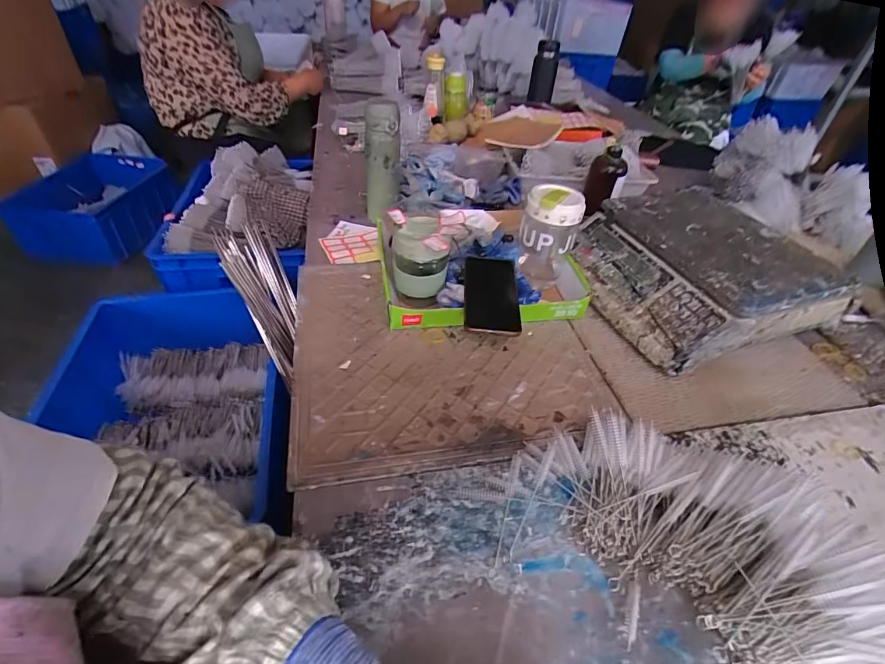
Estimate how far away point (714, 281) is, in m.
0.62
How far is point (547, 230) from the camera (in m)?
0.65
